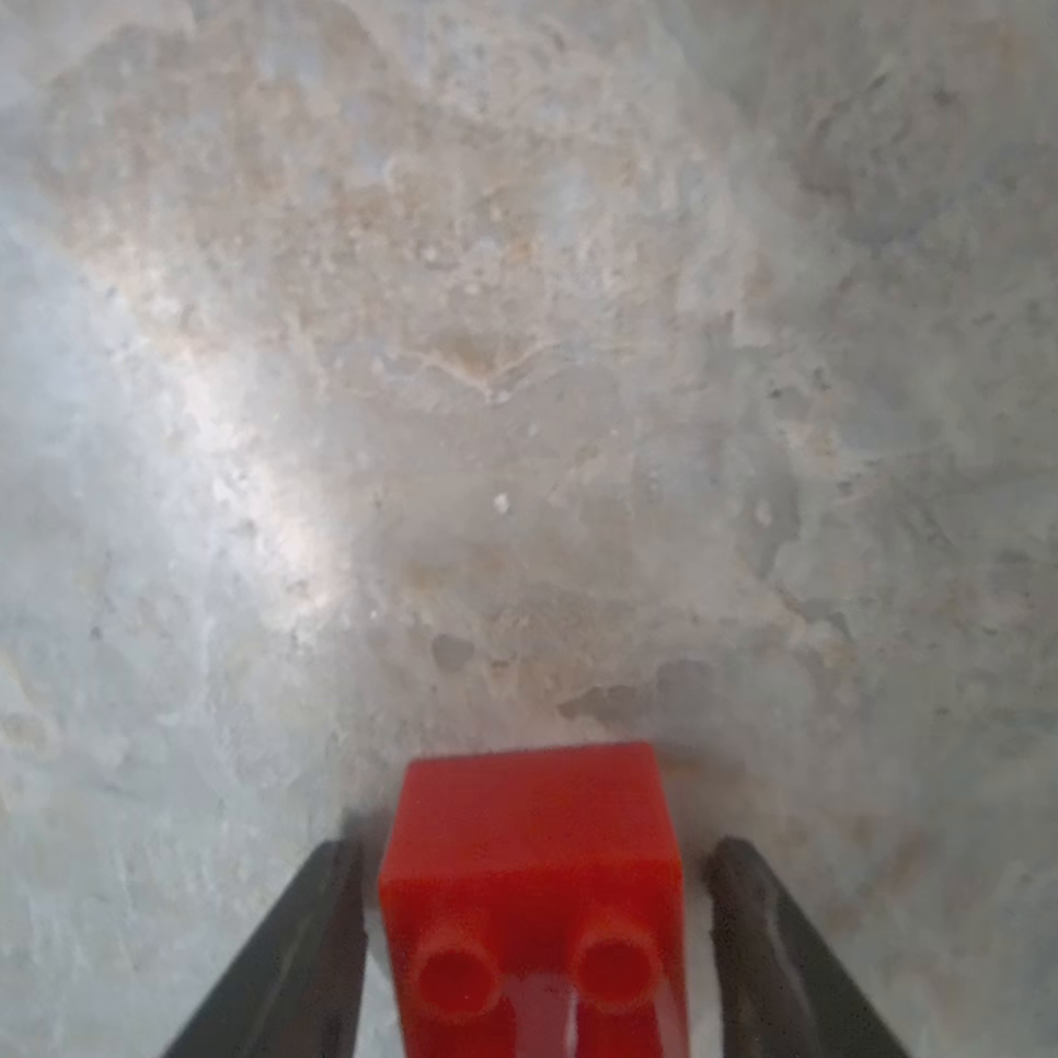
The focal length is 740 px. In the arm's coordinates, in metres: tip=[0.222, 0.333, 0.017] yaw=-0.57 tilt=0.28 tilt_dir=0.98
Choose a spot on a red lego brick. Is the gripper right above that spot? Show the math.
Red lego brick: at (535, 849)
Spot straight below the gripper: (532, 874)
Gap right in the image ≈ 0.000 m
Gap up in the image ≈ 0.015 m
Image right, in the arm's axes = (cos(yaw), sin(yaw)) = (cos(-0.57), sin(-0.57)) = (0.842, -0.540)
Image up, in the arm's axes = (-sin(yaw), cos(yaw)) = (0.540, 0.842)
Move = gap right × image right + gap up × image up = 0.000 × (0.842, -0.540) + 0.015 × (0.540, 0.842) = (0.008, 0.013) m
Target = tip + move = (0.222, 0.333) + (0.008, 0.013) = (0.230, 0.346) m
Length of the move = √(0.008² + 0.013²) = 0.015 m
Lined up (within 0.02 m)? 0.015 < 0.02, so yes
